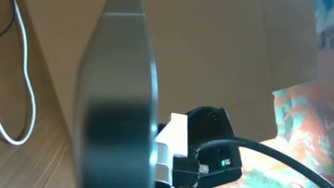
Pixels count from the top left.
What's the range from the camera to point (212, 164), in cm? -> 26.1 cm
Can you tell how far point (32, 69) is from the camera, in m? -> 0.775 m
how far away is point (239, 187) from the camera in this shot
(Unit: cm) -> 247.0 cm
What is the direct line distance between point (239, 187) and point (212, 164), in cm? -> 237.2 cm
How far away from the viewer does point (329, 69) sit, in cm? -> 233.8 cm
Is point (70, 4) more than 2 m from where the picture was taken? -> no
